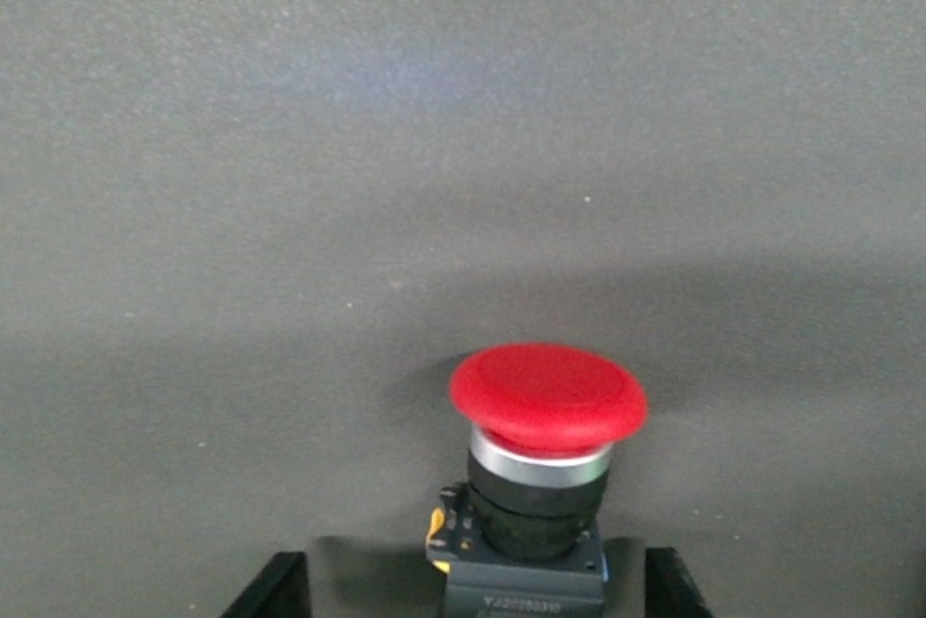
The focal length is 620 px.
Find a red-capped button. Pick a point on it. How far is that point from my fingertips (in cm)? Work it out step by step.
Where the fingertips would meet: at (479, 595), depth ≈ 16.4 cm
Red-capped button: at (543, 397), depth ≈ 11.8 cm
Ahead = object depth - fingertip depth = 11.8 - 16.4 = -4.6 cm
Right of the fingertips ≈ 1.5 cm
Down from the fingertips ≈ -5.5 cm
Straight-line distance = √(ahead² + right² + down²) = √((-4.6)² + 1.5² + (-5.5)²) = 7.3 cm
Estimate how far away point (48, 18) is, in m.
0.120
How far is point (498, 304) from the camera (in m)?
0.138
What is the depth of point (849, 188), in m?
0.130
